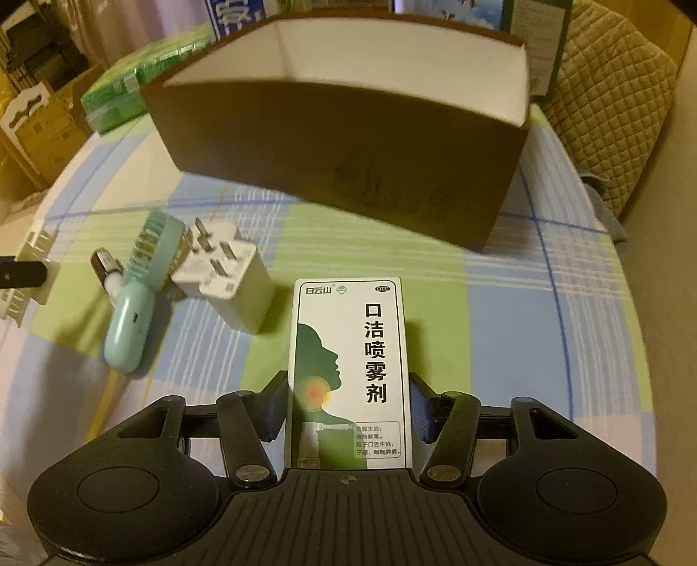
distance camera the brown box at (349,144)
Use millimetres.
204 millimetres

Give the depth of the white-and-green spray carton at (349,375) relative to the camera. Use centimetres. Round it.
13 centimetres

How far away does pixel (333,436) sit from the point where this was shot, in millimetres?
118 millimetres

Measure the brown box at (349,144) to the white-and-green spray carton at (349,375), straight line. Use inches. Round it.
6 inches

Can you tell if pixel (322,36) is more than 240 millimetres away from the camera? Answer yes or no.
Yes

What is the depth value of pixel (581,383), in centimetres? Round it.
18 centimetres

